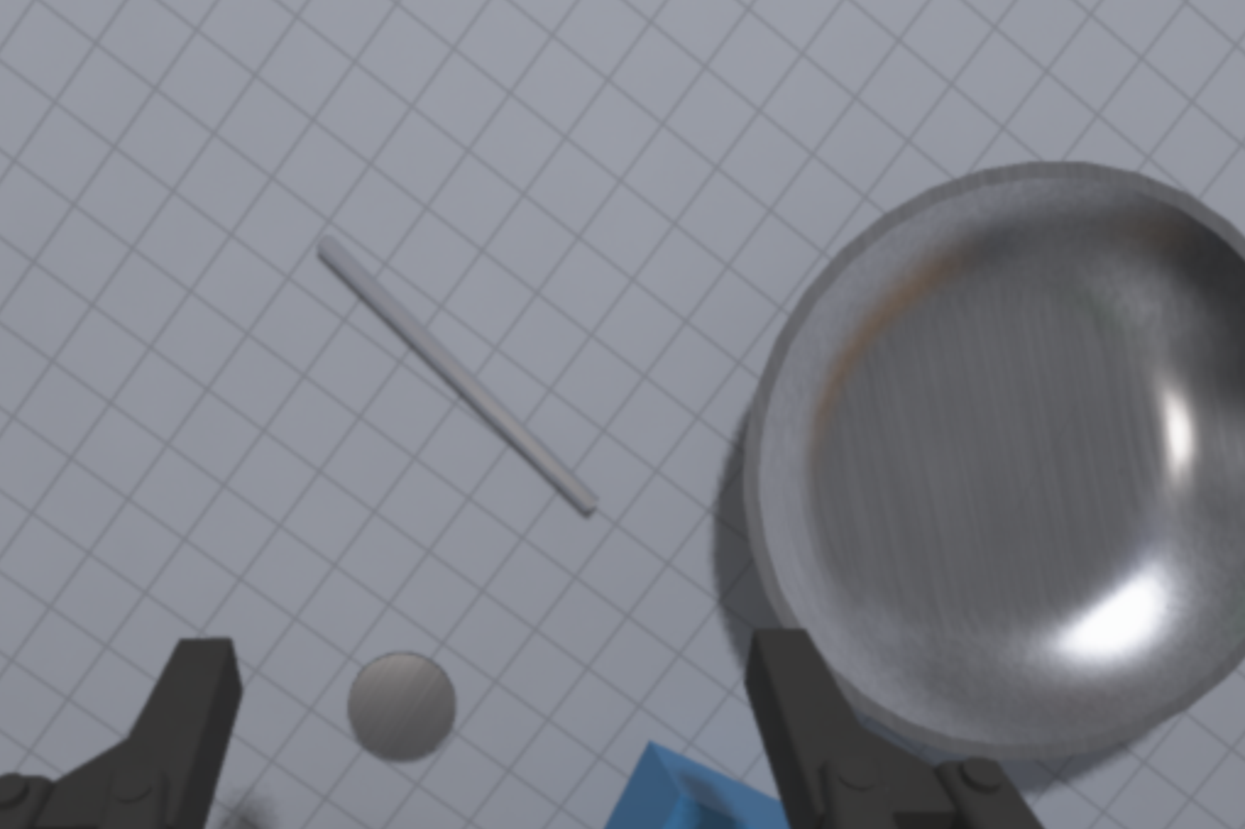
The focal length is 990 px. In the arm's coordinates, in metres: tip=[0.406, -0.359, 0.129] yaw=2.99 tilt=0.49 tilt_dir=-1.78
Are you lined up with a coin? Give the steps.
Coin: at (402, 705)
Going straight down, the gripper lands at: (483, 591)
Offset right in the image: about -0.017 m
Offset up in the image: about -0.023 m
Image right, in the arm's axes = (cos(yaw), sin(yaw)) = (cos(2.99), sin(2.99)) = (-0.989, 0.151)
Image up, in the arm's axes = (-sin(yaw), cos(yaw)) = (-0.151, -0.989)
Move = offset right * image right + offset up * image up = -0.017 * (-0.989, 0.151) + (-0.023) * (-0.151, -0.989) = (0.020, 0.020) m
Target = tip + move = (0.406, -0.359) + (0.020, 0.020) = (0.426, -0.339) m
Distance to move = sqrt(0.020^2 + 0.020^2) = 0.028 m
Lined up (within 0.02 m)? 0.028 >= 0.02, so no
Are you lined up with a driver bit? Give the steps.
Driver bit: at (456, 372)
Going straight down, the gripper lands at: (483, 591)
Offset right in the image: about -0.005 m
Offset up in the image: about 0.045 m
Image right, in the arm's axes = (cos(yaw), sin(yaw)) = (cos(2.99), sin(2.99)) = (-0.989, 0.151)
Image up, in the arm's axes = (-sin(yaw), cos(yaw)) = (-0.151, -0.989)
Move = offset right * image right + offset up * image up = -0.005 * (-0.989, 0.151) + 0.045 * (-0.151, -0.989) = (-0.002, -0.045) m
Target = tip + move = (0.406, -0.359) + (-0.002, -0.045) = (0.404, -0.404) m
Distance to move = sqrt((-0.002)^2 + (-0.045)^2) = 0.045 m
Lined up (within 0.02 m)? 0.045 >= 0.02, so no
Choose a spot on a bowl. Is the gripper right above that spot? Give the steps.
Bowl: at (1026, 460)
Going straight down, the gripper lands at: (483, 591)
Offset right in the image: about 0.111 m
Offset up in the image: about 0.025 m
Image right, in the arm's axes = (cos(yaw), sin(yaw)) = (cos(2.99), sin(2.99)) = (-0.989, 0.151)
Image up, in the arm's axes = (-sin(yaw), cos(yaw)) = (-0.151, -0.989)
Move = offset right * image right + offset up * image up = 0.111 * (-0.989, 0.151) + 0.025 * (-0.151, -0.989) = (-0.114, -0.008) m
Target = tip + move = (0.406, -0.359) + (-0.114, -0.008) = (0.292, -0.367) m
Distance to move = sqrt((-0.114)^2 + (-0.008)^2) = 0.114 m
Lined up (within 0.02 m)? 0.114 >= 0.02, so no
